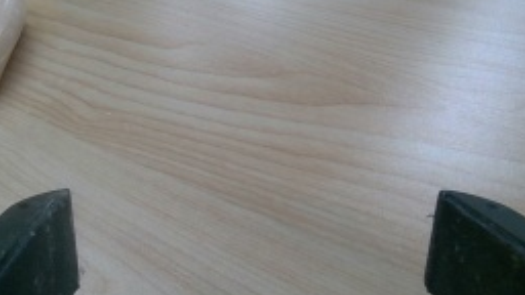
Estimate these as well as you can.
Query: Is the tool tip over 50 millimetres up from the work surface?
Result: no
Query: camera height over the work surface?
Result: ~119 millimetres
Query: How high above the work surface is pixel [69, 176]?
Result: ~0 millimetres
